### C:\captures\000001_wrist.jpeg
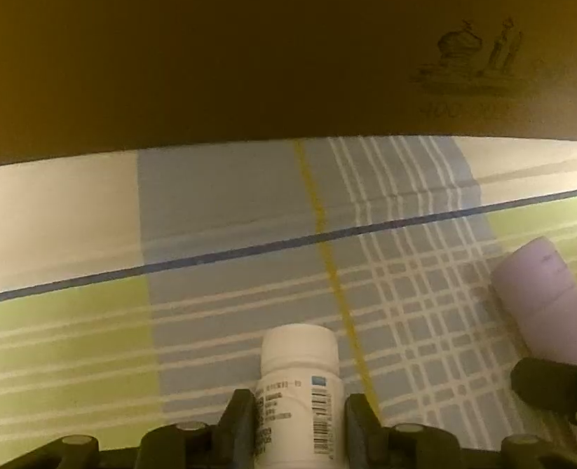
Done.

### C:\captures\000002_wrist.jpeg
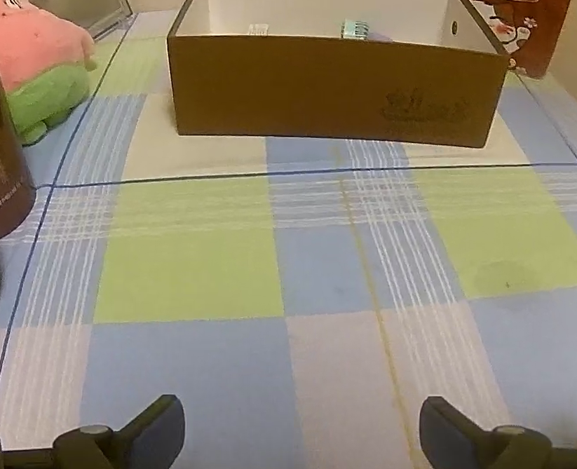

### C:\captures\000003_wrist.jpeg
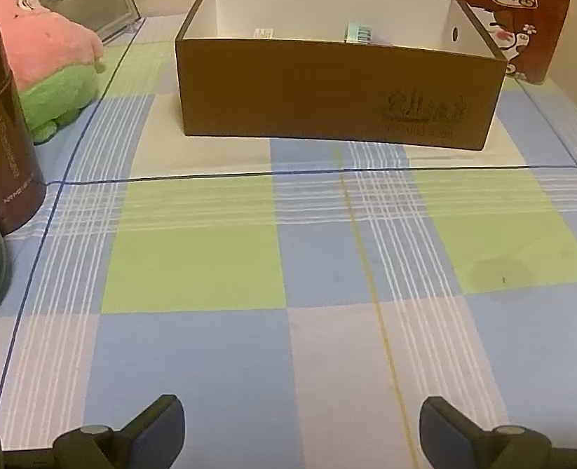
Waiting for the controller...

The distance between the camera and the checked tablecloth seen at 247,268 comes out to 43.4 centimetres.
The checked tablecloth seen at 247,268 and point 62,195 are 21.9 centimetres apart.
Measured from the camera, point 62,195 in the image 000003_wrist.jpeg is 50.2 centimetres away.
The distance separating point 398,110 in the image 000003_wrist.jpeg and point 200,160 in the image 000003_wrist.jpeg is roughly 21.5 centimetres.
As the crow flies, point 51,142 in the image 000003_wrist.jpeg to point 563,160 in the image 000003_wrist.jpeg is 60.8 centimetres.
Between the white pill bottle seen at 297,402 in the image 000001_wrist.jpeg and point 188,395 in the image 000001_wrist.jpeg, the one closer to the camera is the white pill bottle seen at 297,402 in the image 000001_wrist.jpeg.
